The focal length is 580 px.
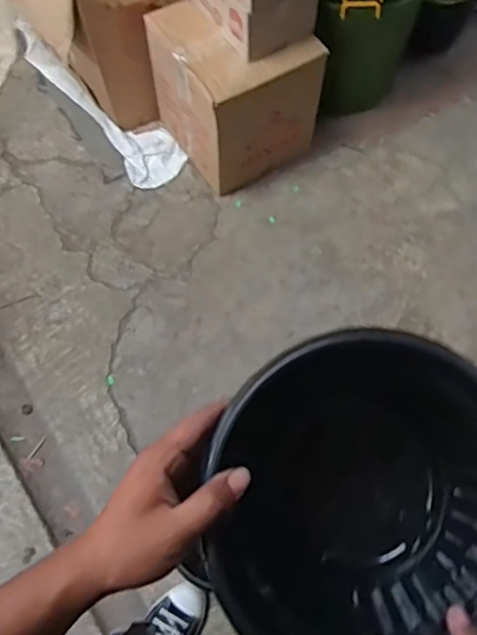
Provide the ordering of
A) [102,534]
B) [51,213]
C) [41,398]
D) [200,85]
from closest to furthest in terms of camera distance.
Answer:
[102,534]
[200,85]
[41,398]
[51,213]

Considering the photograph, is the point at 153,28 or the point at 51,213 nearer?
the point at 153,28

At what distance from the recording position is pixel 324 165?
174.9cm

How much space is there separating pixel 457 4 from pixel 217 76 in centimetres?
82.0

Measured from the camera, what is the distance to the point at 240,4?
3.981 ft

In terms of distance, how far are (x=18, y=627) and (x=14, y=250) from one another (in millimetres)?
1331

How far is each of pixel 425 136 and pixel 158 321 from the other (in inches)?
38.54

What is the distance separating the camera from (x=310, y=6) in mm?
1271

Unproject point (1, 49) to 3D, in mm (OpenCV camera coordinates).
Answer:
(-778, -890, 1923)

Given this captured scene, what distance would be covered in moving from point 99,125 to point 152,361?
74.8 centimetres

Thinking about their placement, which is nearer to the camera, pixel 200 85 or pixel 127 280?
pixel 200 85

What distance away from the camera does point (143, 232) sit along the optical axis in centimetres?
161.9

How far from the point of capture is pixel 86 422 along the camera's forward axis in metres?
1.465

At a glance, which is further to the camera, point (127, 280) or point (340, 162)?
point (340, 162)

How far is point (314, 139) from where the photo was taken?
176.2 centimetres

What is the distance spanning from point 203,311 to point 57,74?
919mm

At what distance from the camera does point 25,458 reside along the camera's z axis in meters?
1.440

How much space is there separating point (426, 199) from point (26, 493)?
1.288 meters

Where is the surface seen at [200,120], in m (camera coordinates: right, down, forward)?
(-0.096, -0.503, 1.451)

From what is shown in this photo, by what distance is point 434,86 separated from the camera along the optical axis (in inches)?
70.19

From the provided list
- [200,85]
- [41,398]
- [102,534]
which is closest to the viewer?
[102,534]

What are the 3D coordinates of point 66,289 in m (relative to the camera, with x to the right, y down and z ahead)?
(-0.440, -0.079, 1.565)

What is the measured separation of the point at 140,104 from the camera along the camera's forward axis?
1.716 m
